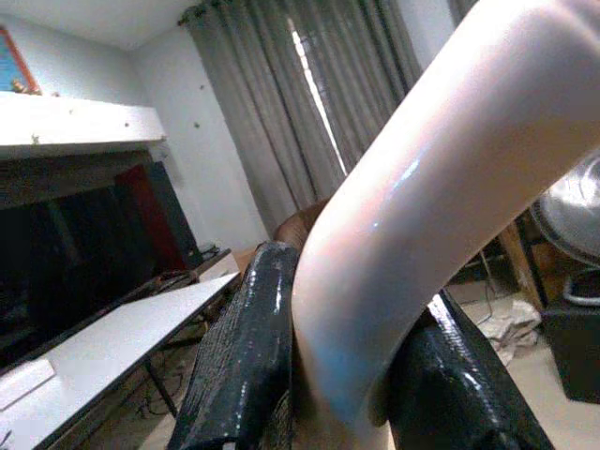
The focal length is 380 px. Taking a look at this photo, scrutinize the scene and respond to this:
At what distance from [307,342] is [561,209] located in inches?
45.02

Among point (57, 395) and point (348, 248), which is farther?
point (57, 395)

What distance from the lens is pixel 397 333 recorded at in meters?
0.061

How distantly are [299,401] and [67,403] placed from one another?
39.62 inches

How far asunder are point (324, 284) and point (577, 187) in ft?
3.783

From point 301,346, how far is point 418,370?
1.9 centimetres

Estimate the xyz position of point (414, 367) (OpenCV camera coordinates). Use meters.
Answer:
(0.019, 0.023, 0.061)

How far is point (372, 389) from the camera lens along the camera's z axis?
6.5cm

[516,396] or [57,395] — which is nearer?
[516,396]

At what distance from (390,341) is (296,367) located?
17 millimetres

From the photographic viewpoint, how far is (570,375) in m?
1.048

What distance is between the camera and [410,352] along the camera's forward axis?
63 mm

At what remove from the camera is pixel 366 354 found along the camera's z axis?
6.1 centimetres

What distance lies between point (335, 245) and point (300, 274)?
0.40 inches

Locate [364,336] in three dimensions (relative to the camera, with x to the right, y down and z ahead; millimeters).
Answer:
(10, 18, 60)

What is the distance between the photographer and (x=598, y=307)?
983mm

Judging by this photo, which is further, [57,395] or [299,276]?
[57,395]

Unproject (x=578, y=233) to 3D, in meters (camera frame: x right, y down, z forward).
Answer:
(0.713, 0.028, 0.964)

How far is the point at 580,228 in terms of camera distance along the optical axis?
961mm

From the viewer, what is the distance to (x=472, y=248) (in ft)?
0.198

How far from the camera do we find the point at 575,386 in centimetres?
105.0
